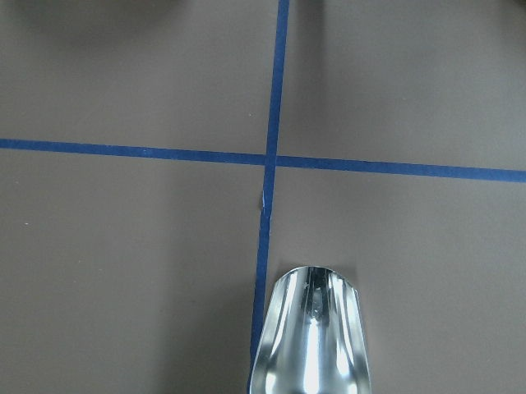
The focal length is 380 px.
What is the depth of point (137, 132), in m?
0.368
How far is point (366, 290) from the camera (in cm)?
33.8
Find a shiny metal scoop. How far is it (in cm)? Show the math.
Position in the image: (312, 336)
Edges: (262, 329), (363, 329)
Size in the image = 363 - 262 = 101 px
Physical size ≈ 8.6 cm
Distance from the camera = focal length · physical size / size in the image = 380 · 8.6 / 101 = 32.4 cm
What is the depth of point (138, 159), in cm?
36.7
